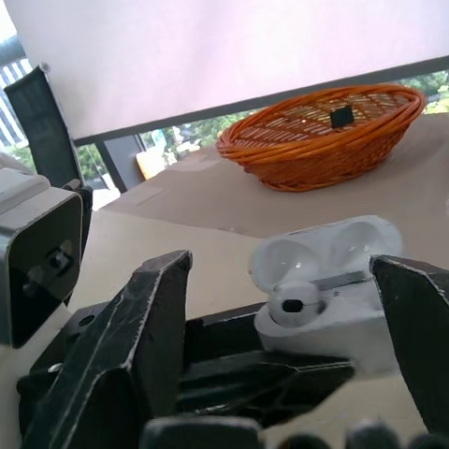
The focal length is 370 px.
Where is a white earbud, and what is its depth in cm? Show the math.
Pixel: (296, 304)
Edge pixels: (269, 312), (320, 295)
Size in pixels = sqrt((320 - 269)^2 + (312 - 295)^2) = 54 px
True size ≈ 1.7 cm
Distance from the camera = focal length * true size / size in pixels = 370 * 1.7 / 54 = 11.6 cm
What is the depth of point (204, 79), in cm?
95.1
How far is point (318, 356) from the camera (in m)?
0.109
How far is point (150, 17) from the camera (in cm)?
94.2
